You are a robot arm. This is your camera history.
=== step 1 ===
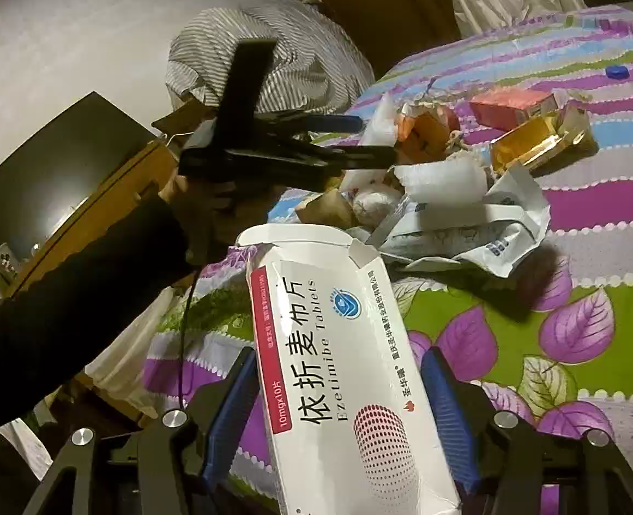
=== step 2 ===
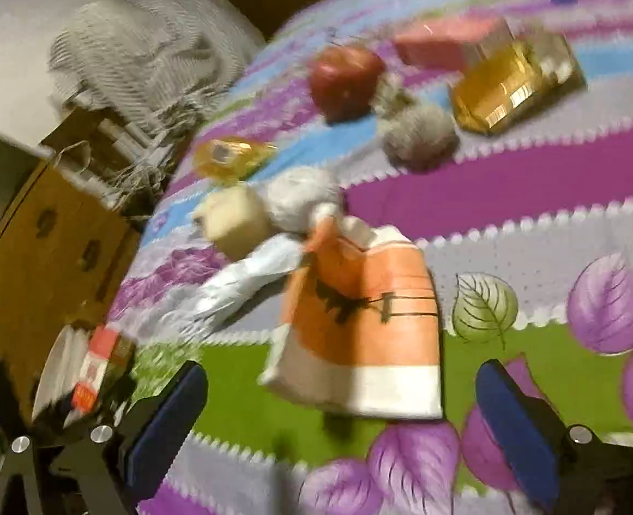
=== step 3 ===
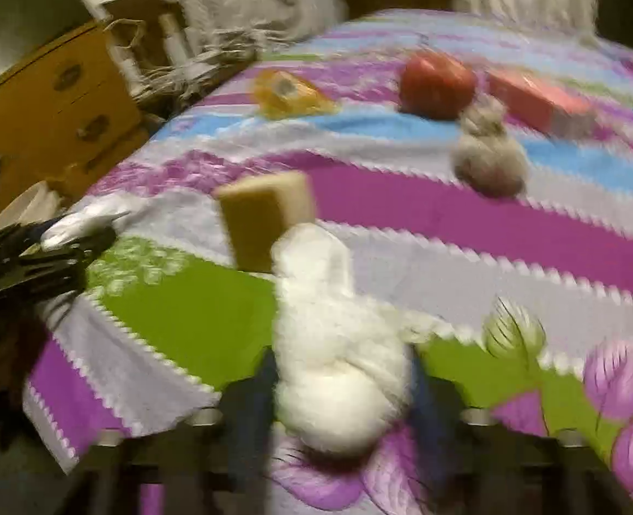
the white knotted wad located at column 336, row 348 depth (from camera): 10 centimeters
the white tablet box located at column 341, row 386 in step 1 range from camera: 10 centimeters
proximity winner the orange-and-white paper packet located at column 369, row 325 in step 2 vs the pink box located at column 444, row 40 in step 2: The orange-and-white paper packet
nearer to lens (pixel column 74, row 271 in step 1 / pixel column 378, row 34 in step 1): Pixel column 74, row 271 in step 1
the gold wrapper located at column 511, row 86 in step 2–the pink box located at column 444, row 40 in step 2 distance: 11 centimeters
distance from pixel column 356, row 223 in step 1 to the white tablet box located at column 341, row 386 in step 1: 23 centimeters
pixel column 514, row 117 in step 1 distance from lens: 31 centimeters
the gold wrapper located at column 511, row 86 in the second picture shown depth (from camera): 17 centimeters
